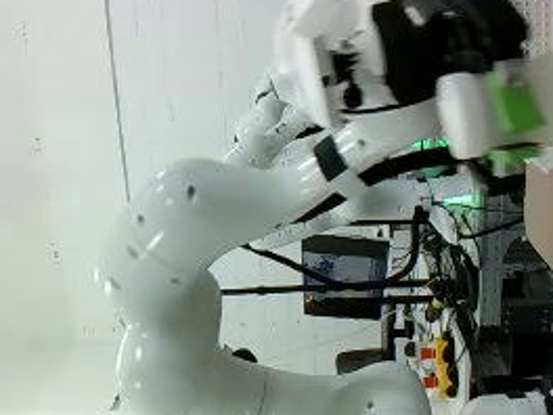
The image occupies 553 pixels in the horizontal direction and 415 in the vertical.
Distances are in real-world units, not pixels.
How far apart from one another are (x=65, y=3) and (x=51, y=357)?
2.13m

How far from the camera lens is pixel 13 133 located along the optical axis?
14.249ft

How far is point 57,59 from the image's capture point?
426.6 cm

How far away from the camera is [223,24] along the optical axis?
170.90 inches

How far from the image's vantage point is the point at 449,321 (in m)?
2.25

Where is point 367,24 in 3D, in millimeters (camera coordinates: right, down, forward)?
(65, -132, 528)

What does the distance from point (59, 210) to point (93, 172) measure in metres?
0.32

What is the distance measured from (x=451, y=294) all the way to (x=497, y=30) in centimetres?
189.4

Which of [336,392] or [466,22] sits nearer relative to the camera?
[466,22]

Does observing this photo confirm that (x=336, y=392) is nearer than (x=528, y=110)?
No

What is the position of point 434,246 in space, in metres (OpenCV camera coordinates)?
(0.512, 0.119, 2.404)

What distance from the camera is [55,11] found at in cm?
419.3

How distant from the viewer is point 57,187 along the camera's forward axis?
175.42 inches

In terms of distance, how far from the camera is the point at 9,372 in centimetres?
421.8

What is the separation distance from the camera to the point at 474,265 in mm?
2031

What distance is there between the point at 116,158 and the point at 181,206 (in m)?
3.85

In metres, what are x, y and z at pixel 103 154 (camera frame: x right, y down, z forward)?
(-1.030, -0.333, 4.444)

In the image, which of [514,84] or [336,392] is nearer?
[514,84]

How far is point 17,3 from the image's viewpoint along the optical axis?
13.625ft

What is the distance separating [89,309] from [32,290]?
15.16 inches

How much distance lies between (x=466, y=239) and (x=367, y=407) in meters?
1.23
